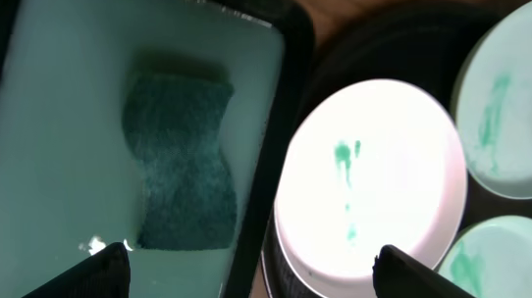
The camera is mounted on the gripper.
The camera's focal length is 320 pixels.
Could you work out how far sideways the hand needs to shift to line up with the sponge, in cm? Round it.

5 centimeters left, roughly.

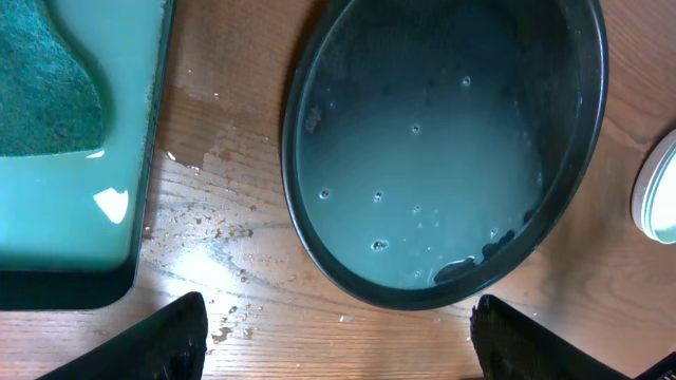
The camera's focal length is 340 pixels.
Could you work out how far sideways the hand needs to shift to line up with the green sponge, in cm? Round it.

16 centimeters left, roughly.

